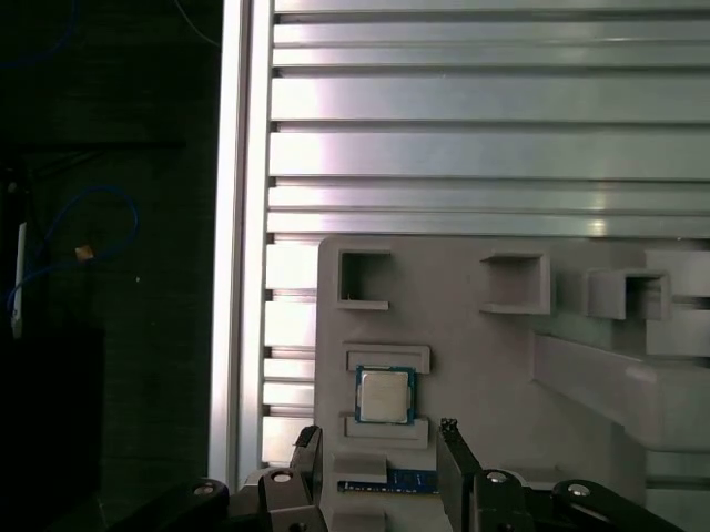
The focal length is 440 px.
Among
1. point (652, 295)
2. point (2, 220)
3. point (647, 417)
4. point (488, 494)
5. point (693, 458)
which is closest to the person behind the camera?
point (488, 494)

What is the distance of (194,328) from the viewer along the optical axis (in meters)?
1.185

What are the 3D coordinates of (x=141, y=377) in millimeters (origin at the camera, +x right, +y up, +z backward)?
(-584, -289, -1186)

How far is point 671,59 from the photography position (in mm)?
301

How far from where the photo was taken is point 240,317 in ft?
1.030

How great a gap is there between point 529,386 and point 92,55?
1.456 meters

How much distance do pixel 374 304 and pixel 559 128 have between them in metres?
0.183

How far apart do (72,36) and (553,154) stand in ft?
4.788

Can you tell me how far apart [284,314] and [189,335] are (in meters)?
0.974

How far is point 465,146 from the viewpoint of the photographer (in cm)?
30.6

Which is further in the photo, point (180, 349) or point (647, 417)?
point (180, 349)

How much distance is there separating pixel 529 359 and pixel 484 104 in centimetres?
17.9

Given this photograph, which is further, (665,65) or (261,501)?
(665,65)

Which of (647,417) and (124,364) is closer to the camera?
(647,417)

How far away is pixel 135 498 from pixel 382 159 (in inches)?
50.12

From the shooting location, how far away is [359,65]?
31.3 centimetres

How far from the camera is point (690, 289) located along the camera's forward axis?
0.293m

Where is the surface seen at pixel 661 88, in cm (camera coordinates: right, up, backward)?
(21.2, 12.7, -30.0)

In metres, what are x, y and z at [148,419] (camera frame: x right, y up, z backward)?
(-0.563, -0.402, -1.181)

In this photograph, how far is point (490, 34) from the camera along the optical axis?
1.013ft

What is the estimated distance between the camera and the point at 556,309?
0.291 m

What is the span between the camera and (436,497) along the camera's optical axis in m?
0.290

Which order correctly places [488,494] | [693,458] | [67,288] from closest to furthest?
[488,494]
[693,458]
[67,288]
